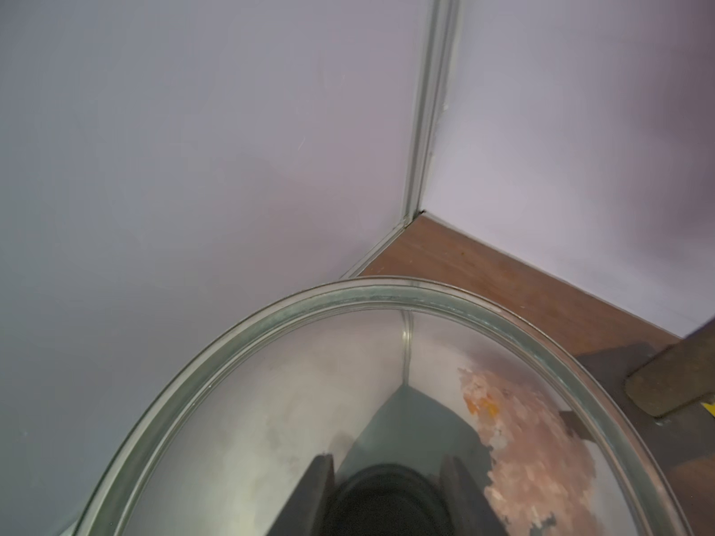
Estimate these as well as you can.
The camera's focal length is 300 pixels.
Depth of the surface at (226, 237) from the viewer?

Approximately 35.1 centimetres.

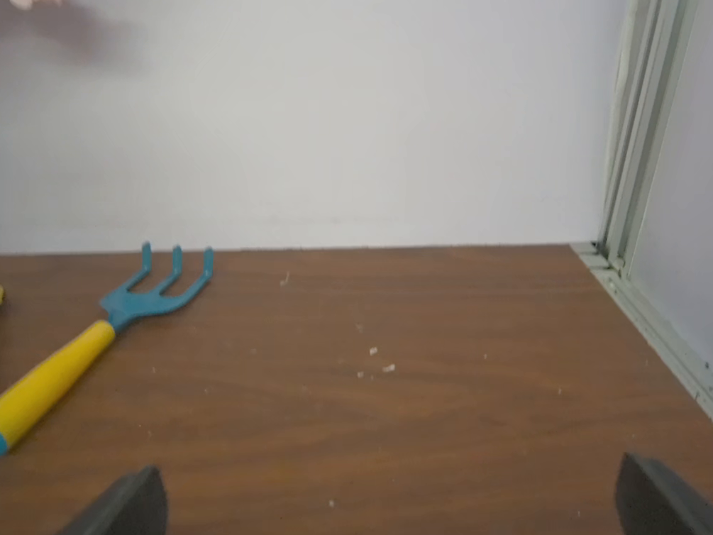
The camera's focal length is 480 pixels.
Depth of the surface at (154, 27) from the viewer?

Approximately 43.3 centimetres.

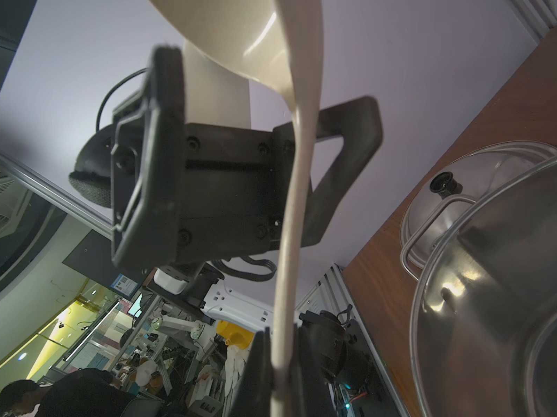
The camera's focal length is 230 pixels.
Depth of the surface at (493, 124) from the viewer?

Approximately 53.1 centimetres.

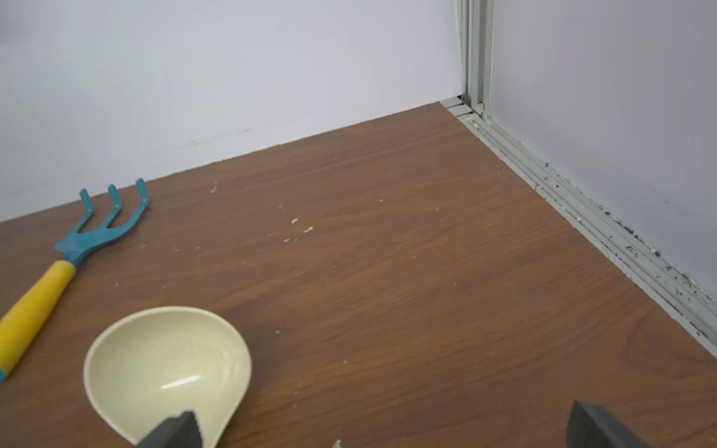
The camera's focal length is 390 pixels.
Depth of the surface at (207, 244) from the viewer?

Approximately 38.5 centimetres.

